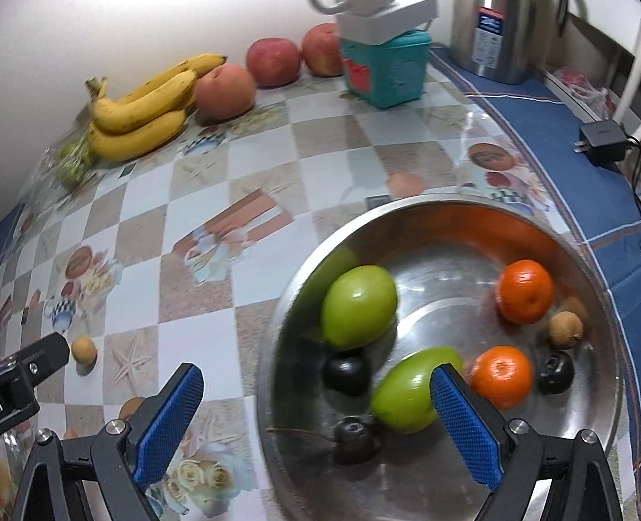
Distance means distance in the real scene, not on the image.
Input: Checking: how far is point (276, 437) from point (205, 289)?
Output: 122 mm
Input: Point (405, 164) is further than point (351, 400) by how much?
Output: 78 mm
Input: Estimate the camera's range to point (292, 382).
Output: 145 mm
